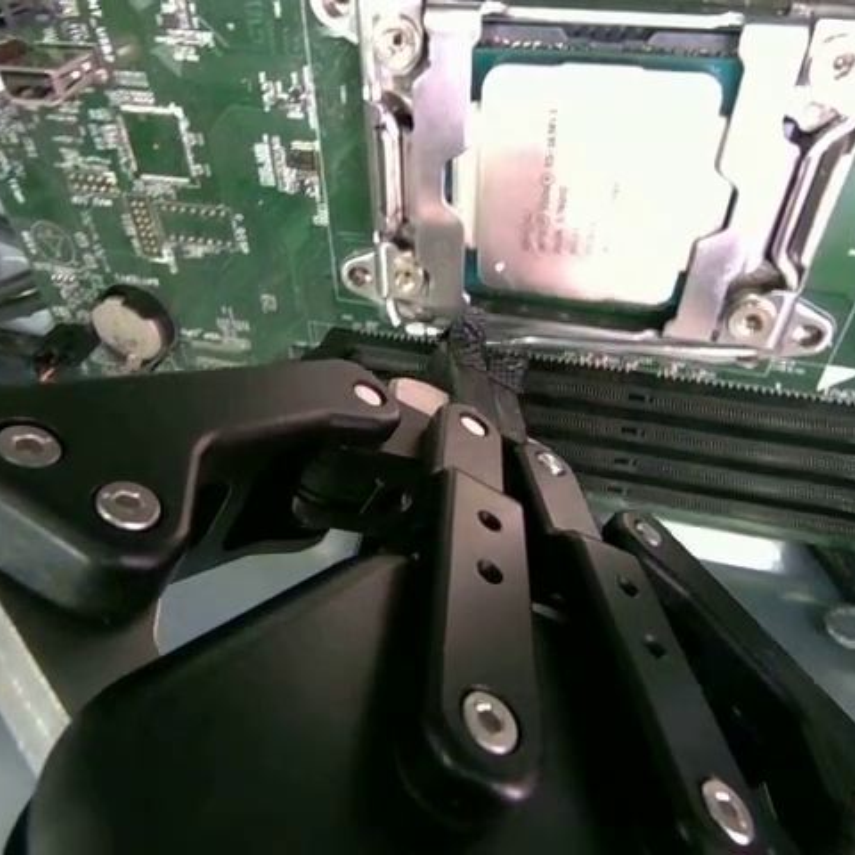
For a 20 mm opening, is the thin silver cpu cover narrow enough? no
